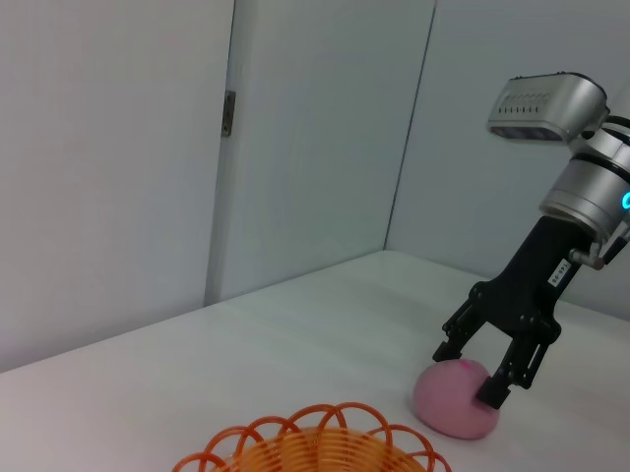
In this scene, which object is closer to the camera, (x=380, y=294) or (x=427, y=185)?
(x=380, y=294)

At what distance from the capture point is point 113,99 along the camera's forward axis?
1.542 feet

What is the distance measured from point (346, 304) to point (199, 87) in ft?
0.968

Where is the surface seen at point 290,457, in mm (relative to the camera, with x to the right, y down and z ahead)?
(-10, 131, 360)

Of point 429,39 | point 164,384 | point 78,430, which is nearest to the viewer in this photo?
point 78,430

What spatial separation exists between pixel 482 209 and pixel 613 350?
10.56 inches

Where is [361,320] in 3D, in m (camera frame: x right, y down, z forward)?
(0.058, 0.088, 0.649)

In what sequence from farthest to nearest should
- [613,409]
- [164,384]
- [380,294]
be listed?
[380,294] > [613,409] > [164,384]

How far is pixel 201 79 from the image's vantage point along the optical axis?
538 millimetres

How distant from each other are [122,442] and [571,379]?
423 mm

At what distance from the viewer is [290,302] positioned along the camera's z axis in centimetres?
66.5

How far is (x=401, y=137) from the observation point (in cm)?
89.0

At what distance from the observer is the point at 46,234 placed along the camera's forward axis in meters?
0.456

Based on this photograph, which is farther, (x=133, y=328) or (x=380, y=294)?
(x=380, y=294)

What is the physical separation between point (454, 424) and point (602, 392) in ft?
0.695

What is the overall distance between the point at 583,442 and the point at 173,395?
12.61 inches

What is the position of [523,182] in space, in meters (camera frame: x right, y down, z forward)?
(0.296, -0.078, 0.832)

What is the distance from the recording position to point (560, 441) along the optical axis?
18.61 inches

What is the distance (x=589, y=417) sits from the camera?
51.6 cm

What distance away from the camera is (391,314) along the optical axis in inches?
26.73

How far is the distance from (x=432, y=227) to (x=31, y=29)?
0.641 metres

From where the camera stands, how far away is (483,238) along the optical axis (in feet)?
2.862

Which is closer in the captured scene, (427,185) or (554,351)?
(554,351)
